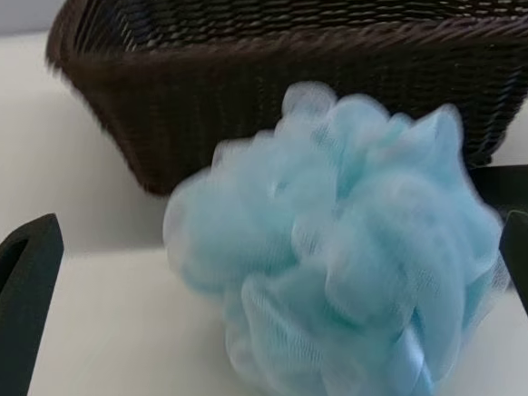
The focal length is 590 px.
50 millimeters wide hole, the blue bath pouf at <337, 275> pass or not No.
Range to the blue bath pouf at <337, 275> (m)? About 0.211 meters.
